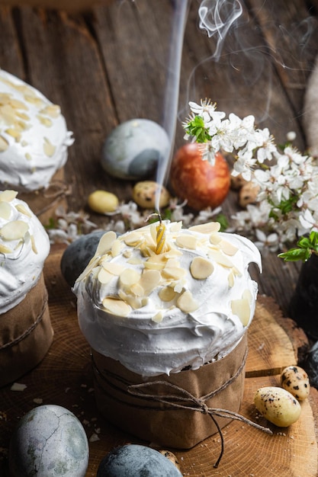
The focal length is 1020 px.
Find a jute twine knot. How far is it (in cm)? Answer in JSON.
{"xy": [194, 402], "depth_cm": 54.2}
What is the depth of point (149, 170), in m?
0.820
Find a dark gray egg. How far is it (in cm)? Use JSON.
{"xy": [134, 149], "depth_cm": 81.3}
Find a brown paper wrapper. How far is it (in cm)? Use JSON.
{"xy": [175, 395], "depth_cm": 54.1}
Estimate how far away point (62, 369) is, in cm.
61.2
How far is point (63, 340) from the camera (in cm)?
63.2
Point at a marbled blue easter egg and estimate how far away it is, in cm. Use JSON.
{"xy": [136, 463], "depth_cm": 51.7}
